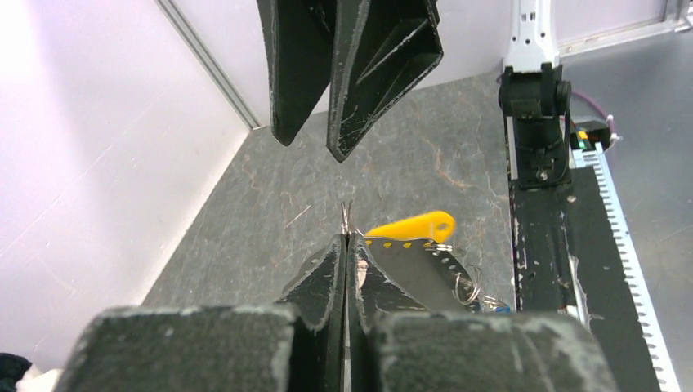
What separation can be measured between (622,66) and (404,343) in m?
0.803

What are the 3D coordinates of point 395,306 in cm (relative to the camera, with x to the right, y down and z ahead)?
(0.9, 2.4, 7.7)

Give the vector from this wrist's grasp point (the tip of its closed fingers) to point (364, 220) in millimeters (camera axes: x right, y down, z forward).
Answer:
(24, 22, 477)

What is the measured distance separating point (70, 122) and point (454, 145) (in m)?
0.732

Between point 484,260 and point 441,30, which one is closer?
point 484,260

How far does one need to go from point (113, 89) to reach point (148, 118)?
8.8cm

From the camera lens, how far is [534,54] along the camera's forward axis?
454mm

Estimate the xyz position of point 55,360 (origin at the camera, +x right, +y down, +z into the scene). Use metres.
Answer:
(-0.518, 0.285, 0.610)

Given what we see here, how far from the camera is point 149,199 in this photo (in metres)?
0.791

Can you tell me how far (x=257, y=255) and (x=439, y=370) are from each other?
68.2 cm

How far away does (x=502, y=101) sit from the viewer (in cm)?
50.4

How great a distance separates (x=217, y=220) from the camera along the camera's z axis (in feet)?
2.662

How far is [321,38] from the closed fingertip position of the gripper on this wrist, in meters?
0.124

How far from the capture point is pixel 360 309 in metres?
0.075

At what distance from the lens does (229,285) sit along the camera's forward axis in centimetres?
65.1

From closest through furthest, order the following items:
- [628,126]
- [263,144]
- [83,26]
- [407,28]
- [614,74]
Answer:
[407,28] < [628,126] < [614,74] < [83,26] < [263,144]

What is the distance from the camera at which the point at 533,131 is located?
533 millimetres

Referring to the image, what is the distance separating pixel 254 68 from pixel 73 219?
1.840 ft

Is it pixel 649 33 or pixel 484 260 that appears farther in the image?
pixel 649 33

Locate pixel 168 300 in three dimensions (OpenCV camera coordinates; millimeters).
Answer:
(-360, 204, 689)

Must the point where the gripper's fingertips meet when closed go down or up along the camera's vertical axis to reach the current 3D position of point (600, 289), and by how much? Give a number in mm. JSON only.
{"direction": "down", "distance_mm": 86}

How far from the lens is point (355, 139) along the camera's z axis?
0.179 m

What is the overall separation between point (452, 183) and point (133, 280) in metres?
0.679

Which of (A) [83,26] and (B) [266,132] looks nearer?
(A) [83,26]

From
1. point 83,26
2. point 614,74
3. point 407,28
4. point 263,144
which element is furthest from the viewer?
point 263,144

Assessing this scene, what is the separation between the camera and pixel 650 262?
397mm

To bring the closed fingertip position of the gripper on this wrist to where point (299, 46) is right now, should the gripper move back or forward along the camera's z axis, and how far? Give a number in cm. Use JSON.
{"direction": "forward", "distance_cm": 4.4}
